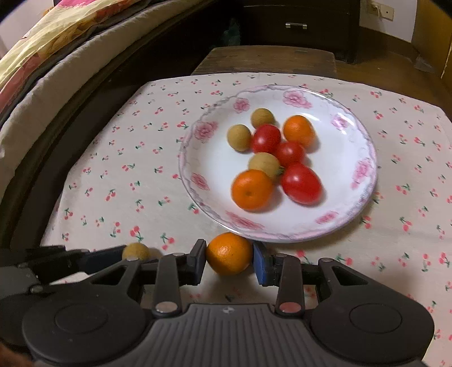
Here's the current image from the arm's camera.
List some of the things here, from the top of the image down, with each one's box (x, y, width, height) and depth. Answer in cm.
- wooden stool: [192, 46, 145, 32], 34.8 cm
- white floral plate: [179, 85, 198, 158], 18.9 cm
- light brown round fruit: [251, 108, 24, 21], 21.5 cm
- red tomato: [251, 124, 30, 30], 19.5 cm
- light brown round fruit: [227, 124, 25, 28], 20.7 cm
- red tomato: [274, 141, 32, 26], 18.1 cm
- light brown round fruit: [248, 152, 32, 28], 18.0 cm
- red tomato: [281, 163, 42, 42], 16.3 cm
- light brown round fruit: [122, 243, 29, 17], 16.8 cm

